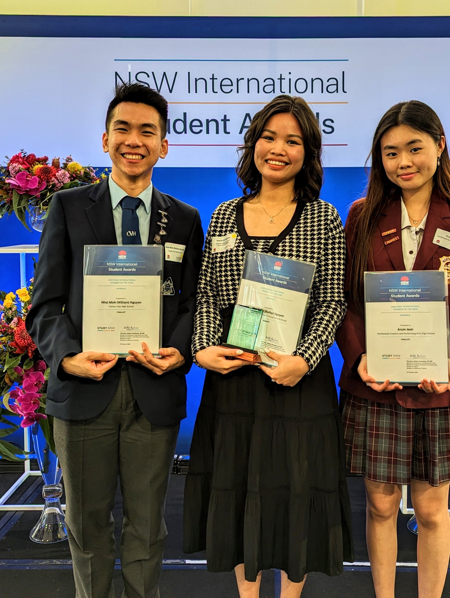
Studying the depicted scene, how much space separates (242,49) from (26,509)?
2.71 meters

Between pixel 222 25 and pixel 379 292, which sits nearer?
pixel 379 292

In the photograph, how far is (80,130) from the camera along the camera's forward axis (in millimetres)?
3497

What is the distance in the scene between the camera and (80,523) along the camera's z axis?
183 centimetres

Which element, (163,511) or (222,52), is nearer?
(163,511)

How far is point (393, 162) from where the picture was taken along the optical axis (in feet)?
5.55

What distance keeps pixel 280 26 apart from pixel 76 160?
1390 mm

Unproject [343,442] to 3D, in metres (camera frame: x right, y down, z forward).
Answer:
(0.36, 0.43, 1.82)

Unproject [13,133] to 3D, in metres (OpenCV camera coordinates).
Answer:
(-1.20, -0.94, 3.51)

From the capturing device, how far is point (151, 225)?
70.4 inches

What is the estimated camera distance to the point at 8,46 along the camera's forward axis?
3.43m

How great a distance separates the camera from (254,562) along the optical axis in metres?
1.72

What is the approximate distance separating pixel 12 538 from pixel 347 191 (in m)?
2.48

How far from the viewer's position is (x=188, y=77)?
3.42 metres

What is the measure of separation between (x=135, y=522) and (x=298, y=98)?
4.37ft

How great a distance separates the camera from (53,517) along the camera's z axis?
2894 millimetres

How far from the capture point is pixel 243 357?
1606 mm

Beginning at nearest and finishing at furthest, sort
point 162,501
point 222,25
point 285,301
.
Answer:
point 285,301 → point 162,501 → point 222,25

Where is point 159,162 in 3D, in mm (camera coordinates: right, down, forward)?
(-378, -799, 3541)

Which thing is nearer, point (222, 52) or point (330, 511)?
point (330, 511)

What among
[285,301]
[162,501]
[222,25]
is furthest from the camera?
[222,25]

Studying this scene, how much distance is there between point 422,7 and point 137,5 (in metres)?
1.72

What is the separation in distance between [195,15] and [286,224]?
8.00 ft
